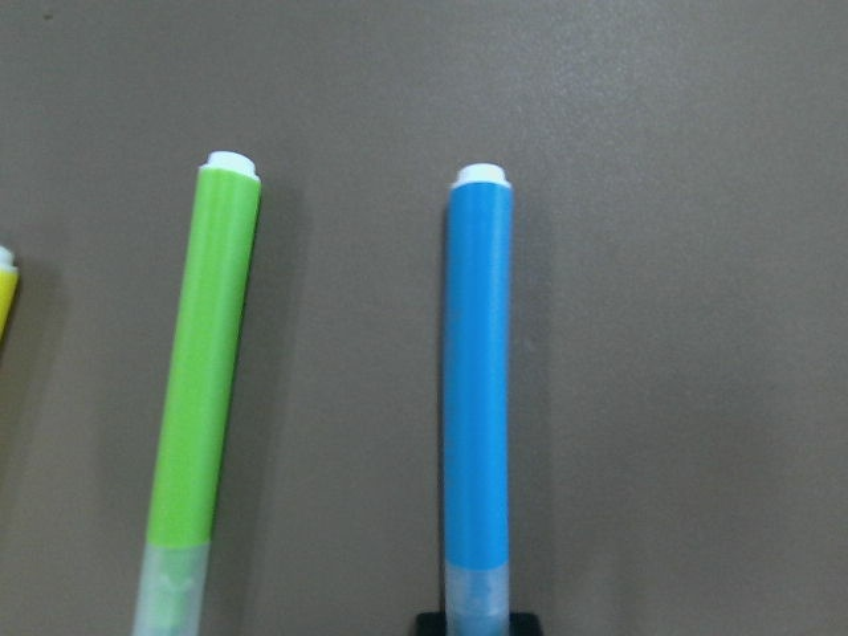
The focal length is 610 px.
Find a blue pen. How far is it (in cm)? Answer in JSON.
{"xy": [481, 192], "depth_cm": 15.1}
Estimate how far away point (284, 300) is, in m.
0.16
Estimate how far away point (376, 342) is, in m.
0.16
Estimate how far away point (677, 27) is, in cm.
16.7
